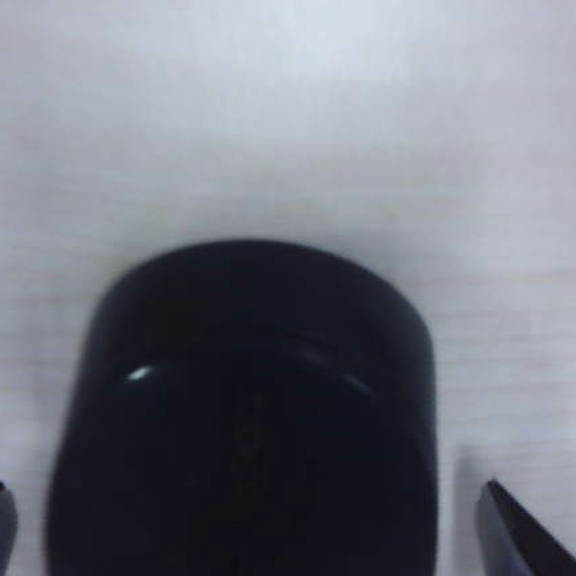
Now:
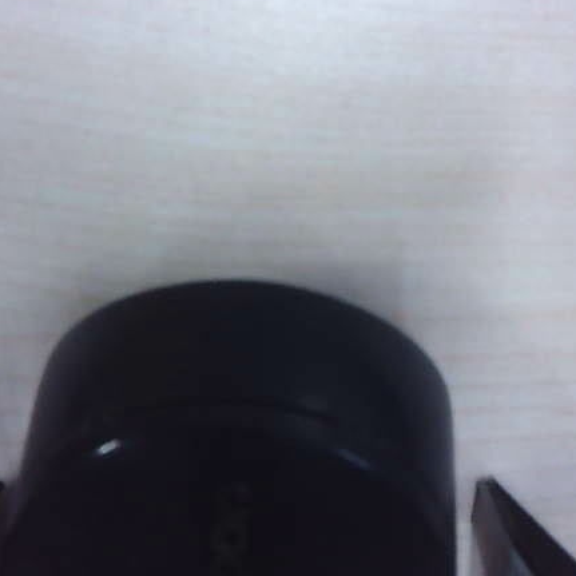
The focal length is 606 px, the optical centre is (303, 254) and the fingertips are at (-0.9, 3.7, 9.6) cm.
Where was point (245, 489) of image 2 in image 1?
[260, 401]
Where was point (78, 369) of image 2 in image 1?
[123, 311]
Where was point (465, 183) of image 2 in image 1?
[447, 165]
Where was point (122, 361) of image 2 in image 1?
[161, 301]
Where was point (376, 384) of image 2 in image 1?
[369, 323]
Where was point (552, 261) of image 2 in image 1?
[523, 232]
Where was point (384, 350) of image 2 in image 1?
[377, 299]
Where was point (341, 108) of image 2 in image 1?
[340, 103]
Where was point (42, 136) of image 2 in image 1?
[91, 127]
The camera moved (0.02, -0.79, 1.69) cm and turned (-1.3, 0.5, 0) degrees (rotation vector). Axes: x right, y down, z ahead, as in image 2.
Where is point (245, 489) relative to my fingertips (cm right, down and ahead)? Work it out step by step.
Match in image 1: (260, 401)
Lens distortion: small
Corrected for the turn = (260, 401) rotated by (1.3, -0.5, 0) degrees = (255, 387)
Parallax in y = 387 - 489 = -102 px
Pixels from centre = 387 - 254 = 133 px
Depth = (focal length * move down - pixels from centre * move ahead) / parallax = (606 * (-0.79) - 133 * 1.69) / (-102) = (-478.74 - 224.77) / (-102) = -703.51 / (-102) = 6.9 cm
Right of the camera = (x - centre x) * depth / focal length = (245 - 303) * 6.9 / 606 = -0.7 cm
Down from the camera = (y - centre y) * depth / focal length = (489 - 254) * 6.9 / 606 = 2.7 cm
Offset = (right, down, depth) - fingertips = (-0.7, 2.7, 6.9) - (-0.9, 3.7, 9.6) = (0.2, -1.0, -2.7) cm
If I closed now, would that point be between the fingertips? no
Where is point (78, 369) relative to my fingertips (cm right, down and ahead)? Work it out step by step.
Match in image 1: (123, 311)
Lens distortion: small
Corrected for the turn = (123, 311) rotated by (1.3, -0.5, 0) degrees = (118, 297)
Parallax in y = 297 - 369 = -72 px
Pixels from centre = 297 - 254 = 43 px
Depth = (focal length * move down - pixels from centre * move ahead) / parallax = (606 * (-0.79) - 43 * 1.69) / (-72) = (-478.74 - 72.67) / (-72) = -551.41 / (-72) = 7.7 cm
Right of the camera = (x - centre x) * depth / focal length = (78 - 303) * 7.7 / 606 = -2.9 cm
Down from the camera = (y - centre y) * depth / focal length = (369 - 254) * 7.7 / 606 = 1.5 cm
Offset = (right, down, depth) - fingertips = (-2.9, 1.5, 7.7) - (-0.9, 3.7, 9.6) = (-2.0, -2.2, -1.9) cm
If I closed now, would that point be between the fingertips? no
